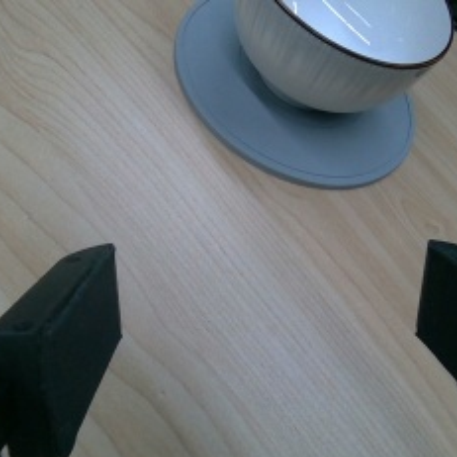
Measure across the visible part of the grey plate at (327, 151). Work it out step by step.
True size ≈ 14.6 cm
Opposite edges: (177, 47), (396, 165)
Apparent size = sqrt((396 - 177)^2 + (165 - 47)^2) = 249 px
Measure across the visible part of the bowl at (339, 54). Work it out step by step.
True size ≈ 9.4 cm
Opposite edges: (248, 56), (442, 56)
Apparent size = 442 - 248 = 194 px
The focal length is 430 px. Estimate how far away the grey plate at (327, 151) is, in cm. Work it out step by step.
Distance = focal length * true size / apparent size = 430 * 14.6 / 249 = 25.2 cm
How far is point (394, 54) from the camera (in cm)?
24.2
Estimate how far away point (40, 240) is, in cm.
17.8
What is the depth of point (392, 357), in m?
0.207
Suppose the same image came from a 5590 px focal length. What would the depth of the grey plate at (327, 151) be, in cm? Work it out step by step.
Distance = focal length * true size / apparent size = 5590 * 14.6 / 249 = 327.8 cm
